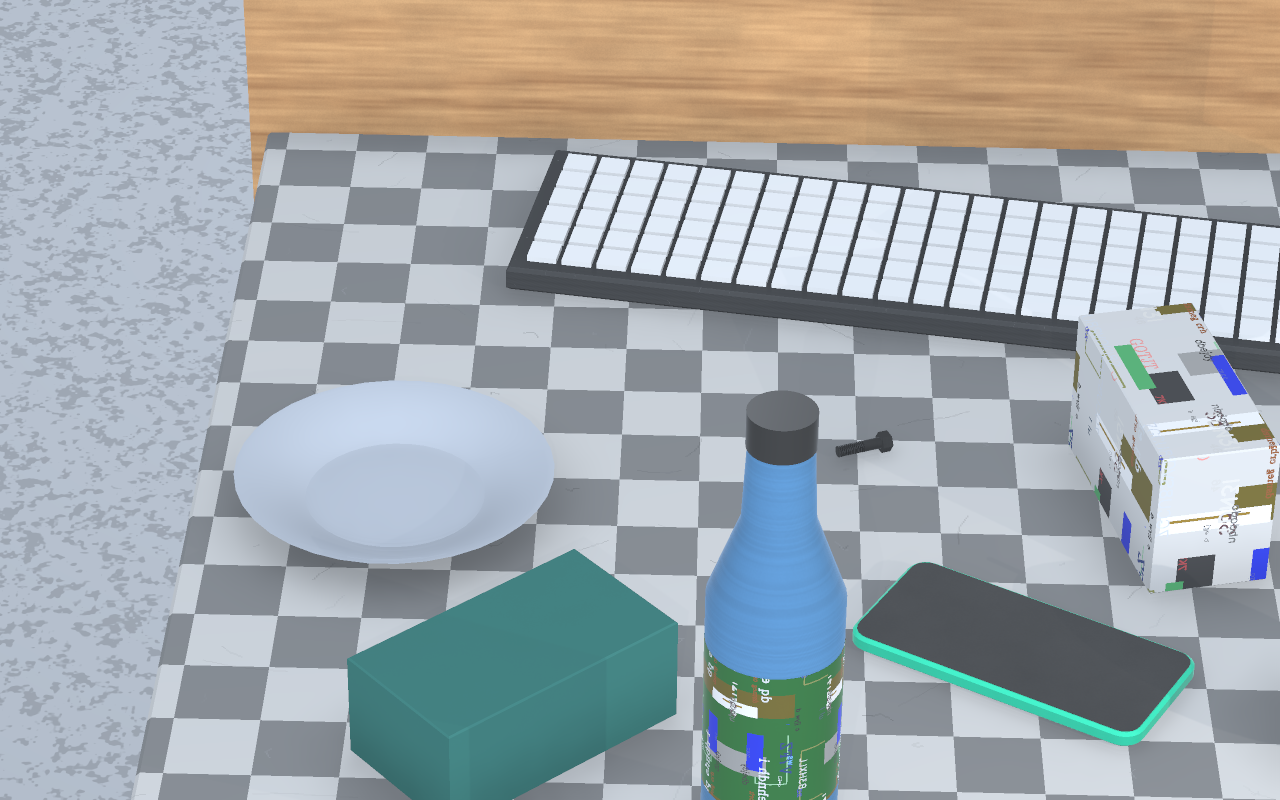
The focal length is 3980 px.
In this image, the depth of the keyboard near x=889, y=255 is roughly 2.1 meters.
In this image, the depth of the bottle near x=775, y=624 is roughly 1.7 meters.
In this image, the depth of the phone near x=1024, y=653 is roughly 1.9 meters.
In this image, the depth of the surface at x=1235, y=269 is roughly 2.1 meters.
